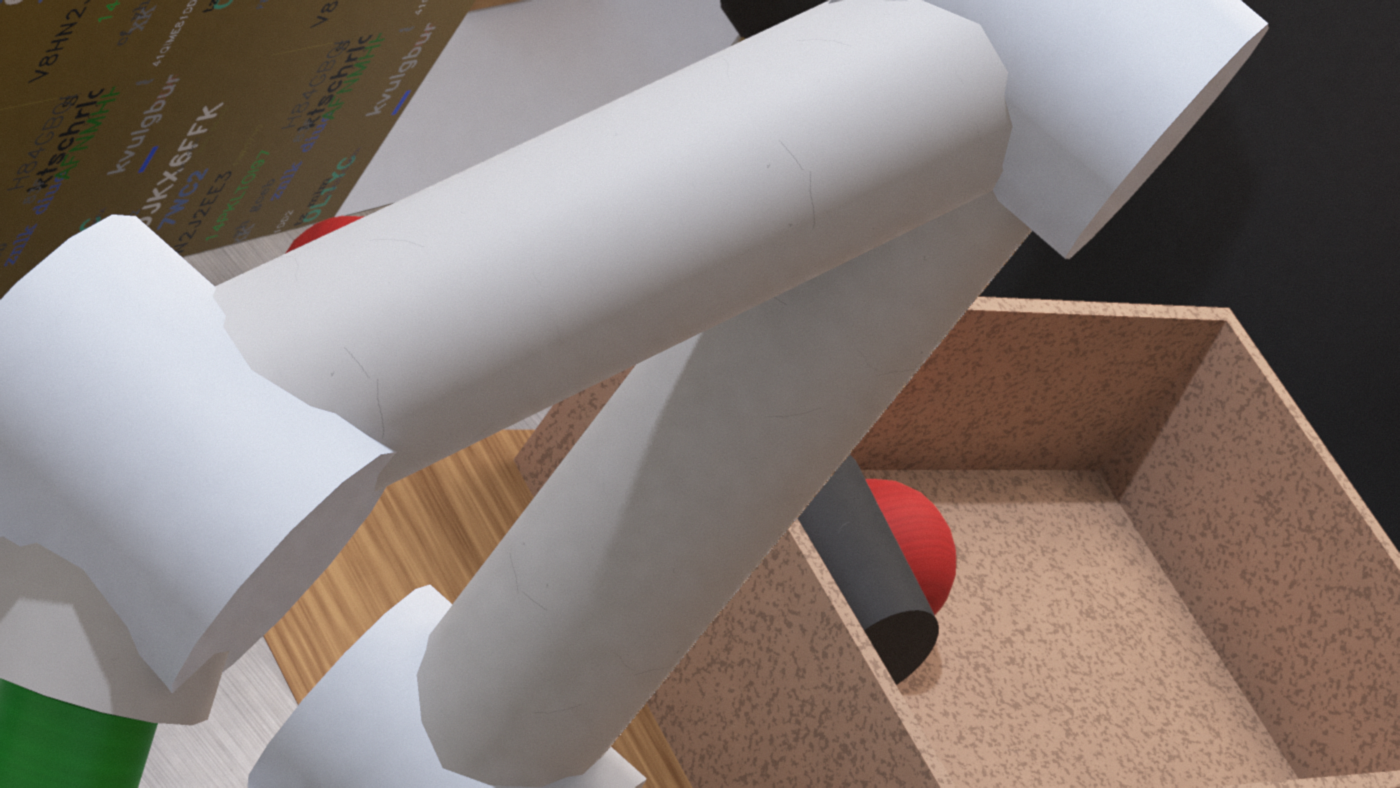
point (1156, 431) vs point (619, 315) nearer: point (619, 315)
point (769, 17) vs point (1180, 1) depth delta: 28 in
more remote of point (938, 521) and point (924, 10): point (938, 521)
estimated depth of point (654, 166): 44 in
